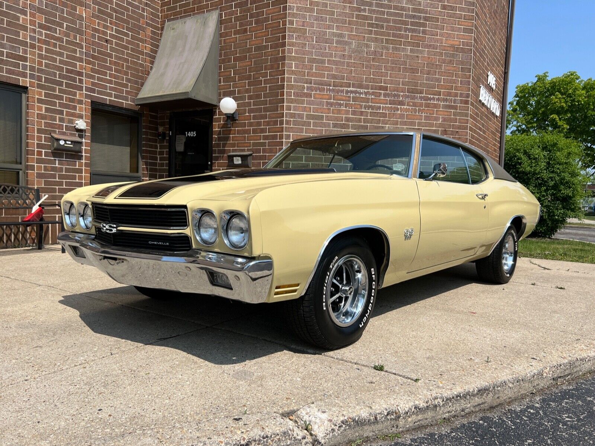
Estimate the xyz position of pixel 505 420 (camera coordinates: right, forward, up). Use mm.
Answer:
(1043, 2541, -993)

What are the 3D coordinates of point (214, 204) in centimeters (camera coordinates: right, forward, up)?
(-46, 280, 10)

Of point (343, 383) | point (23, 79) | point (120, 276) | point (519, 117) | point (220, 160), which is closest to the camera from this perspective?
point (343, 383)

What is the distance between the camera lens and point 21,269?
19.6 feet

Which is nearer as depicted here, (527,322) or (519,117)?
(527,322)

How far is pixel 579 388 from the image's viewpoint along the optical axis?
2993 millimetres

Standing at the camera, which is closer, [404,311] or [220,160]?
[404,311]

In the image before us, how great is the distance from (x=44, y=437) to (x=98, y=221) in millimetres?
1707

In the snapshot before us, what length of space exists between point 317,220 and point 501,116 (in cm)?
994

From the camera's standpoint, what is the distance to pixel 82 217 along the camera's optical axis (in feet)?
12.1

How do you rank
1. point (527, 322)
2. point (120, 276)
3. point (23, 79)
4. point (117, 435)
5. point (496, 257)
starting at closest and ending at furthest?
point (117, 435)
point (120, 276)
point (527, 322)
point (496, 257)
point (23, 79)

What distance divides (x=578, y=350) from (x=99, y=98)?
8603mm

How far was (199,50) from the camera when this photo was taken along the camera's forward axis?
967 cm

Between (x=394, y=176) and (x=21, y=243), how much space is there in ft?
21.6

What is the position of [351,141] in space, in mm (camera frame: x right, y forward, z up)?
(475, 4426, 715)

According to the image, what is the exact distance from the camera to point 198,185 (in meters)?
3.19

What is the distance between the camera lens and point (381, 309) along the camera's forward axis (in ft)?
14.3

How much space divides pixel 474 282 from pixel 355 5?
589 cm

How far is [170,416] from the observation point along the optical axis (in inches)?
90.0

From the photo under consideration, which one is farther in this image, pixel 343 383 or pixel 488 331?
pixel 488 331

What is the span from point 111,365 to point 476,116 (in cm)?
915

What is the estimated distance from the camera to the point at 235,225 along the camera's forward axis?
273 cm

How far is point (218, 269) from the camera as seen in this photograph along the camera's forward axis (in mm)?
2707
